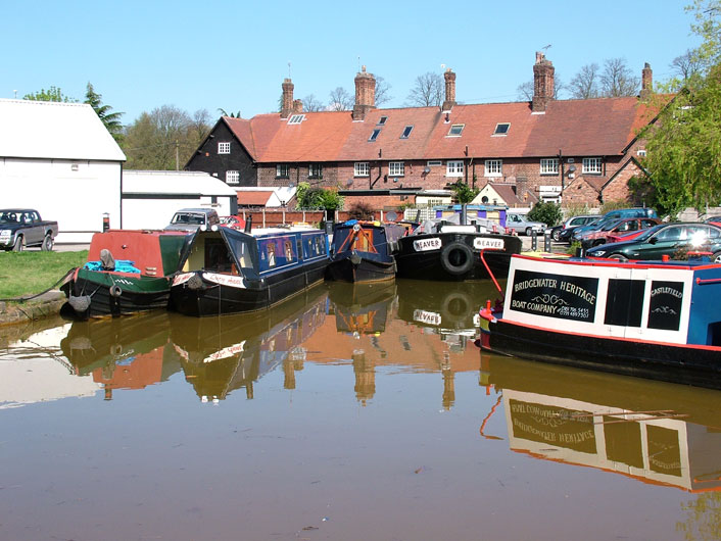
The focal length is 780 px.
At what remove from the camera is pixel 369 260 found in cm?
2395

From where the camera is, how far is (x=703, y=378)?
9.95m

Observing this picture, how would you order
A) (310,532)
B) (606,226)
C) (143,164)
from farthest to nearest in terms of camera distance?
(143,164), (606,226), (310,532)

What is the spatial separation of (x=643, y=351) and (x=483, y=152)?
4059 centimetres

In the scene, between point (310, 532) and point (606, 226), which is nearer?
point (310, 532)

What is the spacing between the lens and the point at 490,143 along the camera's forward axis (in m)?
50.2

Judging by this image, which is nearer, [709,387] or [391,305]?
[709,387]

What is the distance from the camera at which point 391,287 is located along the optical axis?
924 inches

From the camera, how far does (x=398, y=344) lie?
14094mm

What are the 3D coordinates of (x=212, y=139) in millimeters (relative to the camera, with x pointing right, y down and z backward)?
(-10878, -9674, -57406)

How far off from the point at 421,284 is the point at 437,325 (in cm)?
779

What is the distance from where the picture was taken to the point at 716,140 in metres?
24.9

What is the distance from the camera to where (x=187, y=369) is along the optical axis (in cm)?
1198

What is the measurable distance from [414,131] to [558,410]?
45066 mm

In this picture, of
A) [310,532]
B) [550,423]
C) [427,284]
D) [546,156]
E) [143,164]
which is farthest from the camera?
[143,164]

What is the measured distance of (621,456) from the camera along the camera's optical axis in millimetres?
8000

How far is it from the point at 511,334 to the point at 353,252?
11917 millimetres

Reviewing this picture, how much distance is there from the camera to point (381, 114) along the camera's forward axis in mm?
56062

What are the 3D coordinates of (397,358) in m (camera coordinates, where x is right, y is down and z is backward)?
(0.61, 1.45, -12.78)

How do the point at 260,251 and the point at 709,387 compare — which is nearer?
the point at 709,387

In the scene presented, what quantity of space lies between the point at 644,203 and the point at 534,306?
3390cm

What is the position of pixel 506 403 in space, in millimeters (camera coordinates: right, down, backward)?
(1869, 1711, -10000)

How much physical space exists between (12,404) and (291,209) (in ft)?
120
